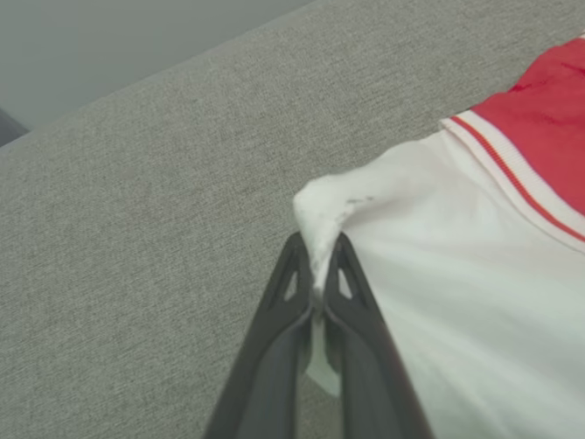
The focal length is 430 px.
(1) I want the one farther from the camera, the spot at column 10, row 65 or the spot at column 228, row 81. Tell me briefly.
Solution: I think the spot at column 10, row 65.
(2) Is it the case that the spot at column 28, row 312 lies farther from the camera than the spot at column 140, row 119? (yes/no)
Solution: No.
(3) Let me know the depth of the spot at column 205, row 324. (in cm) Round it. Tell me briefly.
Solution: Roughly 17 centimeters from the viewpoint.
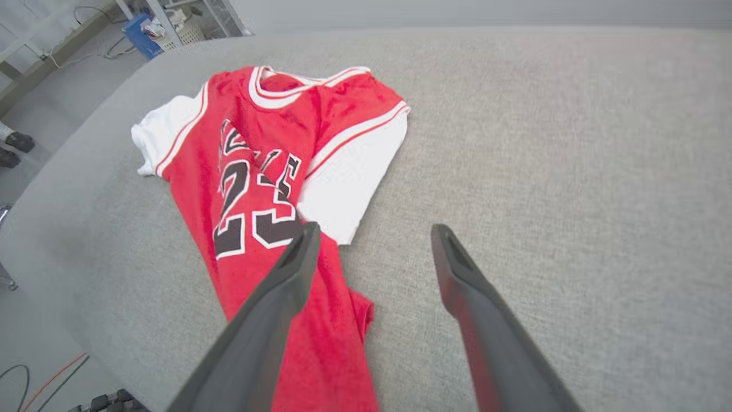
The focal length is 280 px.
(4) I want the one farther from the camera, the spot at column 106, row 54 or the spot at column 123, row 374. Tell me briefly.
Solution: I think the spot at column 106, row 54.
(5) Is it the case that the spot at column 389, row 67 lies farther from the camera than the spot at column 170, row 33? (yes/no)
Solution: No.
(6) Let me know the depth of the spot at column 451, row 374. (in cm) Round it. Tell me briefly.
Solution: Roughly 16 centimeters from the viewpoint.
